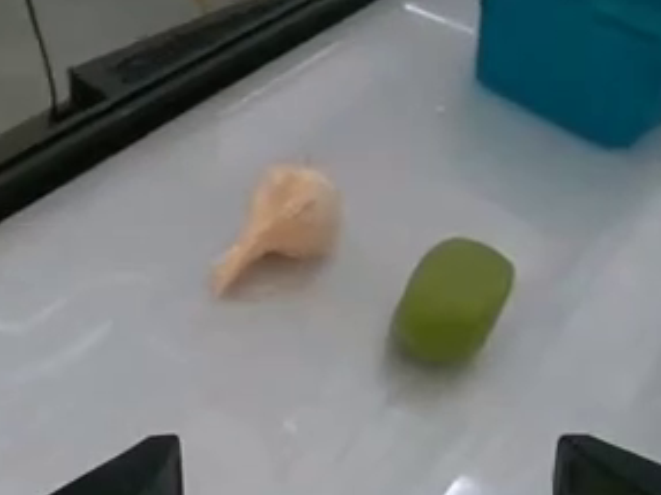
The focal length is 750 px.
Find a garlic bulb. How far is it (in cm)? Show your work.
Pixel: (284, 222)
Edges: (244, 220), (318, 258)
Size in pixels = sqrt((318 - 244)**2 + (258 - 220)**2) = 83 px
Real size ~ 3.7 cm
Depth = focal length * real size / size in pixels = 750 * 3.7 / 83 = 33.4 cm
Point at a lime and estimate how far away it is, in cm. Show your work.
Pixel: (452, 295)
Edges: (420, 364), (481, 243)
Size in pixels = sqrt((481 - 420)**2 + (364 - 243)**2) = 136 px
Real size ~ 5.7 cm
Depth = focal length * real size / size in pixels = 750 * 5.7 / 136 = 31.4 cm
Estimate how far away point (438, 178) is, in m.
0.402
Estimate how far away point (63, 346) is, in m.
0.305
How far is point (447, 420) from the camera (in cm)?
29.6
